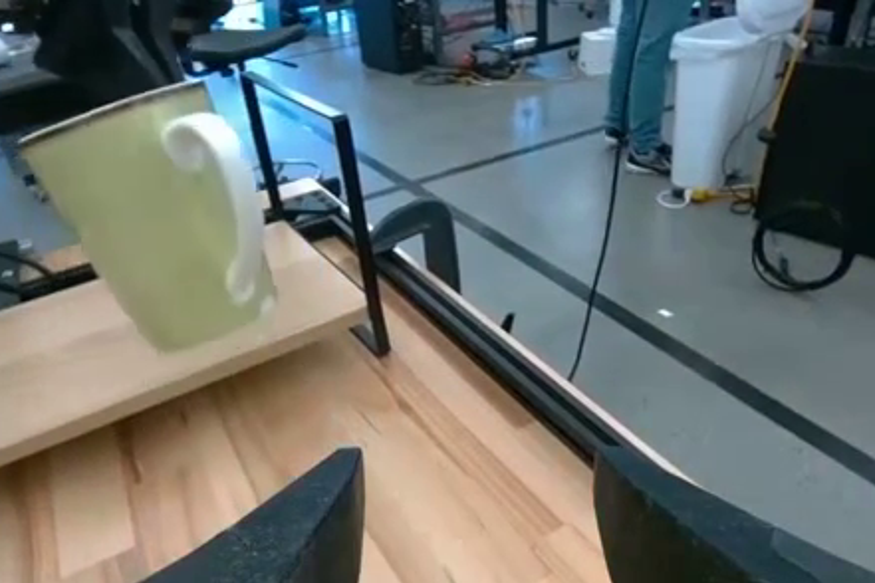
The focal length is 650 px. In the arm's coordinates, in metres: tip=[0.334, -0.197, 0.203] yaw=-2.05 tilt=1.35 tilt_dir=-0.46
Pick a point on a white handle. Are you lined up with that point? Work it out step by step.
White handle: at (199, 137)
Spot straight below the gripper: below the picture
Gap right in the picture: about -0.113 m
Gap up in the picture: about 0.217 m
Picture right, in the arm's axes = (cos(yaw), sin(yaw)) = (cos(-2.05), sin(-2.05)) = (-0.461, -0.887)
Picture up, in the arm's axes = (-sin(yaw), cos(yaw)) = (0.887, -0.461)
Move = gap right * picture right + gap up * picture up = -0.113 * (-0.461, -0.887) + 0.217 * (0.887, -0.461) = (0.245, 0.000) m
New position = tip + move = (0.334, -0.197) + (0.245, 0.000) = (0.579, -0.197) m
Distance to move = sqrt(0.245^2 + 0.000^2) = 0.245 m
Lined up (within 0.02 m)? 0.245 >= 0.02, so no
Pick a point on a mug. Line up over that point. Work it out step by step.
Mug: at (141, 169)
Spot straight below the gripper: below the picture
Gap right in the picture: about -0.140 m
Gap up in the picture: about 0.208 m
Picture right, in the arm's axes = (cos(yaw), sin(yaw)) = (cos(-2.05), sin(-2.05)) = (-0.461, -0.887)
Picture up, in the arm's axes = (-sin(yaw), cos(yaw)) = (0.887, -0.461)
Move = gap right * picture right + gap up * picture up = -0.140 * (-0.461, -0.887) + 0.208 * (0.887, -0.461) = (0.249, 0.028) m
New position = tip + move = (0.334, -0.197) + (0.249, 0.028) = (0.583, -0.169) m
Distance to move = sqrt(0.249^2 + 0.028^2) = 0.251 m
Already lined up (within 0.02 m)? 0.251 >= 0.02, so no
